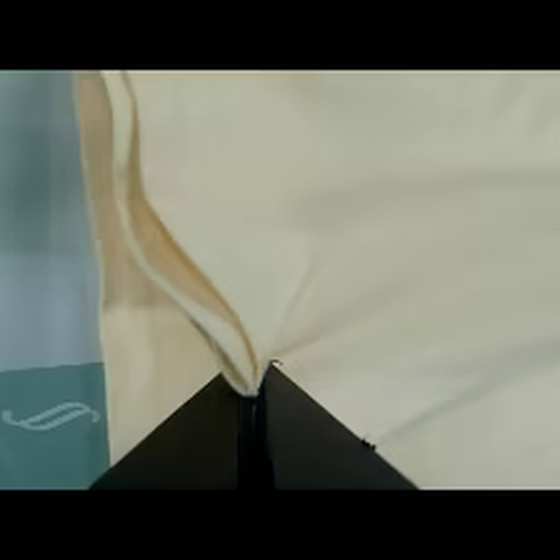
What's the z-distance of point 33,456 from the camera?
20.9 centimeters
What's the z-distance of point 83,118 from the camera?
18.3 centimeters
What's the z-distance of point 83,236 from the camera?
19.4 centimeters
What's the z-distance of point 21,353 from the camera?
19.8 centimeters
What's the z-distance of point 88,393 from the camera?
21.1 centimeters
